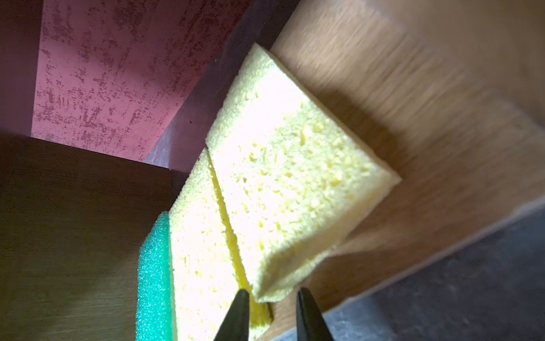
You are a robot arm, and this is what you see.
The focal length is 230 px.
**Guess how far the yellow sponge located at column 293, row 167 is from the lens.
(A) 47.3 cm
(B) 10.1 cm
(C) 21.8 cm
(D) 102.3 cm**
B

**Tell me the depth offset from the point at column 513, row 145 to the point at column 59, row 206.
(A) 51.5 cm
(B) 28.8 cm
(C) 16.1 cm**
C

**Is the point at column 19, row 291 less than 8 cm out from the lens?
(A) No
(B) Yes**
A

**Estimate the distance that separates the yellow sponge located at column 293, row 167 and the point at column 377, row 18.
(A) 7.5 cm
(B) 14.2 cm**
A

